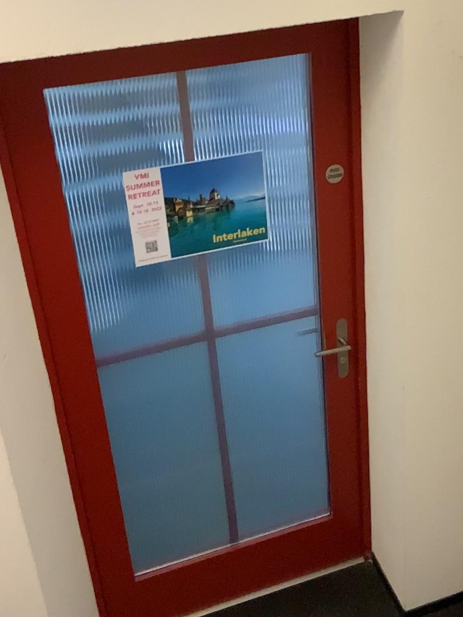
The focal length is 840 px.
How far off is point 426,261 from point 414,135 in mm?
388

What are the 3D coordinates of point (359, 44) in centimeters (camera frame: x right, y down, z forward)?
(36, -75, 233)

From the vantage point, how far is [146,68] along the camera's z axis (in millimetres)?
2236

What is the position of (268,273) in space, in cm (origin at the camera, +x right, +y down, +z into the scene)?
(12, -11, 268)

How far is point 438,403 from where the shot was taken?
2650 millimetres

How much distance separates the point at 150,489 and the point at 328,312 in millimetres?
878

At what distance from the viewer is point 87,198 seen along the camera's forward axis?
238 cm

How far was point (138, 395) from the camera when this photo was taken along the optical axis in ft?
8.99

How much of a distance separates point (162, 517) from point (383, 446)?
1002 mm

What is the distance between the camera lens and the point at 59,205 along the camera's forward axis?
234 cm

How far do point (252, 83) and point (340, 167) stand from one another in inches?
14.6

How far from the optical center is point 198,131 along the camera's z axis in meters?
2.39

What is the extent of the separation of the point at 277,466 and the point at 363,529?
1.49ft

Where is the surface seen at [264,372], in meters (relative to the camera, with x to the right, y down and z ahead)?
(0.11, 0.21, 2.85)

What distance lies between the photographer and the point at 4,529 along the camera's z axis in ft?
7.72

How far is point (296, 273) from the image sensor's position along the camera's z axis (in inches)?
107

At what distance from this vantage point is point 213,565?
3.14 m
